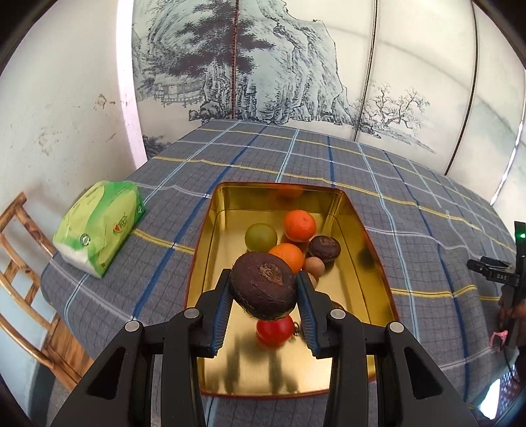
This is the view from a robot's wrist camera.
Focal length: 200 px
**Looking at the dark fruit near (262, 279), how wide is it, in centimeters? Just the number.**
3.3

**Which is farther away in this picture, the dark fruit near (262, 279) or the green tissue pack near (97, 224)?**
green tissue pack

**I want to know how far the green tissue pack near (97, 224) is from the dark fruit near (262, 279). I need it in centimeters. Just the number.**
22.2

